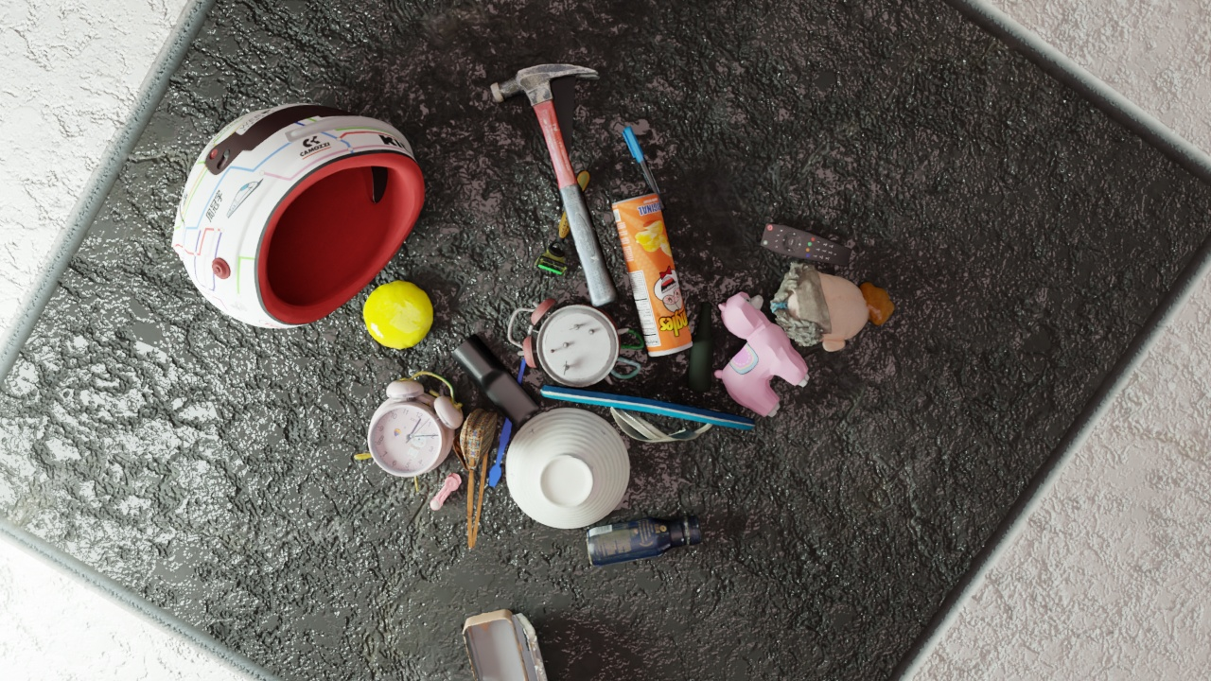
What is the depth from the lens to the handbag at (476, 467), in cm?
119.6
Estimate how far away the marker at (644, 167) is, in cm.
117.2
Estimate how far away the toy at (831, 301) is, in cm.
117.4
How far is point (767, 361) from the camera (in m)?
1.148
